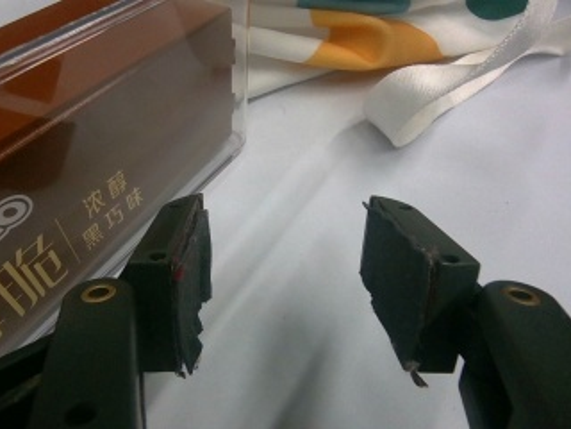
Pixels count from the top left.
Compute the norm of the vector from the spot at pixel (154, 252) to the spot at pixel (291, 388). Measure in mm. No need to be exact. 64
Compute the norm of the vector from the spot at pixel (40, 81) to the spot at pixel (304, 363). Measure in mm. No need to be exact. 101
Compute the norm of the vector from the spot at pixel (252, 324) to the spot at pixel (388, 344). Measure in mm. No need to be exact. 43
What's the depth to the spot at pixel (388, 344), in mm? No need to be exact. 124
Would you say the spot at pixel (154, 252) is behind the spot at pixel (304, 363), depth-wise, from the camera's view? No
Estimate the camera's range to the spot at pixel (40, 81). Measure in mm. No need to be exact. 78
